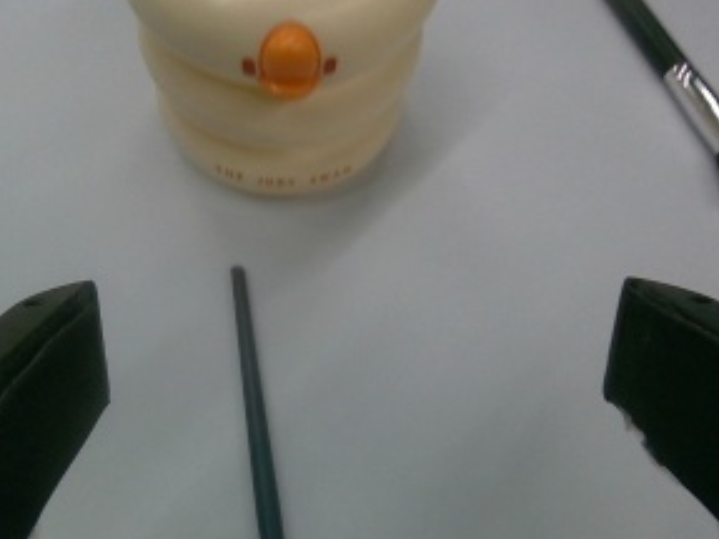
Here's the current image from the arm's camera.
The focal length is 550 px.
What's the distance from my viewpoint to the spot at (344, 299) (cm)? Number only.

21.5

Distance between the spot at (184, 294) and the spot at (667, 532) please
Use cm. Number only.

19.3

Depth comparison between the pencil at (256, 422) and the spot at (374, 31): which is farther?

pencil at (256, 422)

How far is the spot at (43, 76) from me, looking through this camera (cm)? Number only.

23.3

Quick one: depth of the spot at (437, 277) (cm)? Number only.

22.4

